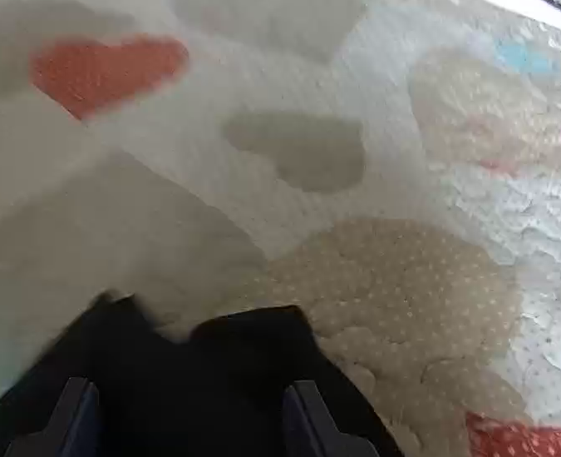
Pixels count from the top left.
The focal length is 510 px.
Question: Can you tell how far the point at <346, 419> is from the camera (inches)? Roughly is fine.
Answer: 5in.

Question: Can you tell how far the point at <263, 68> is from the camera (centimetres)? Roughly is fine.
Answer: 27cm.

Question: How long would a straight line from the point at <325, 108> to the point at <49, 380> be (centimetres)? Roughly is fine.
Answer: 19cm.

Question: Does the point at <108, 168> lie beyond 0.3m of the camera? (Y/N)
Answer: N.

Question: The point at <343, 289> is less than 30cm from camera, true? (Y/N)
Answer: Y.

